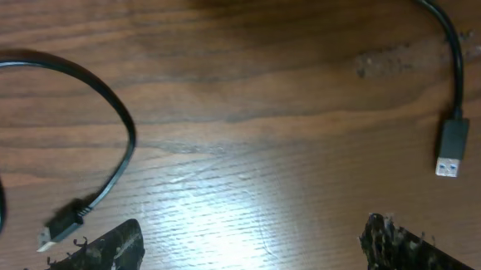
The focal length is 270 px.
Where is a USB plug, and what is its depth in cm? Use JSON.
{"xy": [453, 140], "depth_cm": 17.5}
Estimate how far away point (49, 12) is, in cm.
14.9
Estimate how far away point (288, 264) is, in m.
0.205
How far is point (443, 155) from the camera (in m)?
0.179
